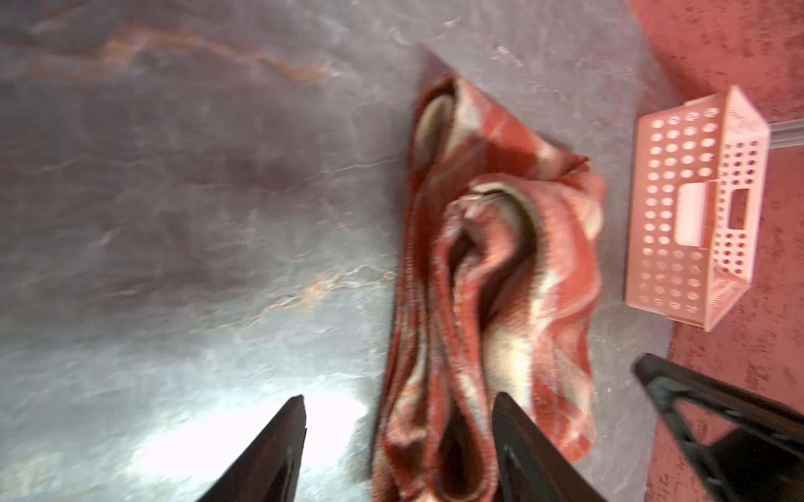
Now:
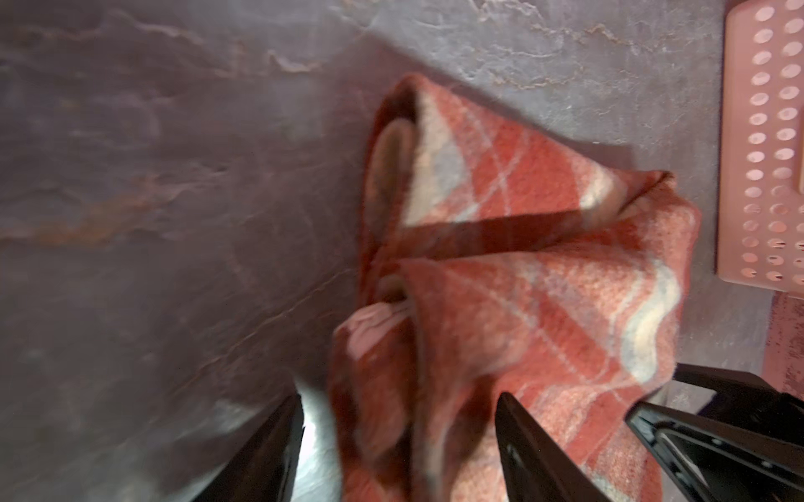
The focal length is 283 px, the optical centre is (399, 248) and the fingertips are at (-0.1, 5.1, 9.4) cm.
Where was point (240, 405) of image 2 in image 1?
[332, 206]
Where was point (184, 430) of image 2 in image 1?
[301, 202]
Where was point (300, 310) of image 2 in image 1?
[373, 168]
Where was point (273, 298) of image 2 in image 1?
[362, 154]
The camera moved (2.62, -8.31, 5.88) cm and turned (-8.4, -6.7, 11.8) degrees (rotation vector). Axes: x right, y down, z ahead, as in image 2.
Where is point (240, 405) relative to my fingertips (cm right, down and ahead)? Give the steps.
Match in image 1: (332, 206)
Lens distortion: small
With the camera's turn undone = (332, 206) rotated by (8.4, 6.7, -11.8) degrees = (353, 176)
Parallax in y = 176 - 405 = -229 px
Pixels from centre = 176 - 248 = -72 px
Depth = (focal length · move down - pixels from centre · move ahead) / parallax = (283 · (-8.31) - (-72) · 5.88) / (-229) = (-2351.73 - (-423.36)) / (-229) = -1928.37 / (-229) = 8.4 cm
Right of the camera ≈ -4.7 cm
Down from the camera ≈ 4.4 cm
Offset = (right, down, depth) - fingertips = (-4.7, 4.4, 8.4) - (-0.1, 5.1, 9.4) = (-4.6, -0.7, -1.0) cm
Between the fingers? maybe
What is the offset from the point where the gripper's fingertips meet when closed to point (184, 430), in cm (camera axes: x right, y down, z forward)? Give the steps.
Match in image 1: (301, 202)
Lens distortion: small
With the camera's turn undone = (301, 202) rotated by (8.4, 6.7, -11.8) degrees = (323, 179)
Parallax in y = 179 - 430 = -251 px
Pixels from centre = 179 - 248 = -69 px
Depth = (focal length · move down - pixels from centre · move ahead) / parallax = (283 · (-8.31) - (-69) · 5.88) / (-251) = (-2351.73 - (-405.72)) / (-251) = -1946.01 / (-251) = 7.8 cm
Right of the camera ≈ -6.0 cm
Down from the camera ≈ 4.7 cm
Offset = (right, down, depth) - fingertips = (-6.0, 4.7, 7.8) - (-0.1, 5.1, 9.4) = (-5.9, -0.4, -1.6) cm
Between the fingers? no
